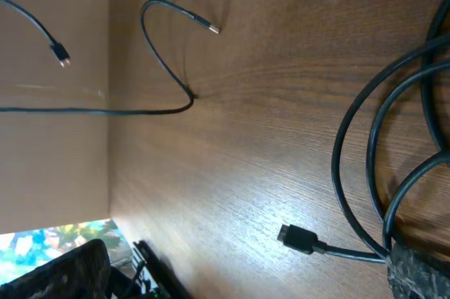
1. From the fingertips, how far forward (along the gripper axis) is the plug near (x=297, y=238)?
3 inches
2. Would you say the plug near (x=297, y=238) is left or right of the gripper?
right
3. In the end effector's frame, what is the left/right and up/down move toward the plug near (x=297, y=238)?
right by 1 inch, down by 2 inches
